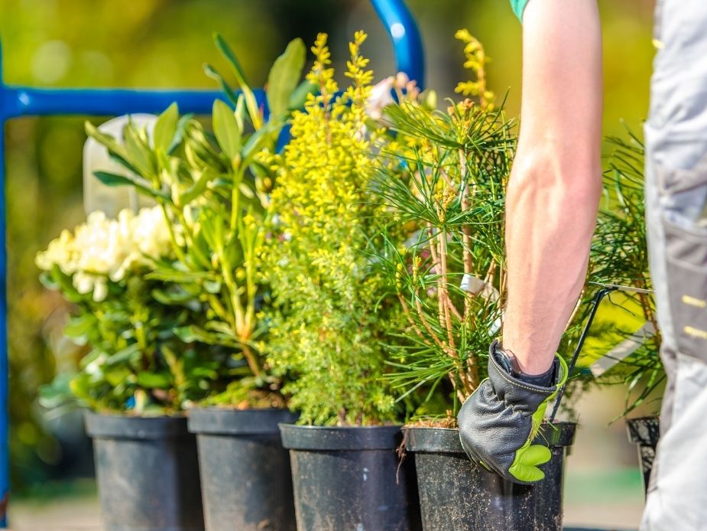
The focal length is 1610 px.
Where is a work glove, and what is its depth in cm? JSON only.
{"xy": [509, 419], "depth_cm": 197.8}
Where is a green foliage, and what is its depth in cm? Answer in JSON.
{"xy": [329, 253], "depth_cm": 226.1}
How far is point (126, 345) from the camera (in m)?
2.724
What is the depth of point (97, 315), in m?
2.716
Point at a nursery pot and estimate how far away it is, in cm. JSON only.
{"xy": [486, 497], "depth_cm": 213.8}
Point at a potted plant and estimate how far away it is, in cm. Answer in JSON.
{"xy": [632, 275], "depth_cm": 234.6}
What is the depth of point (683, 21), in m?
1.734
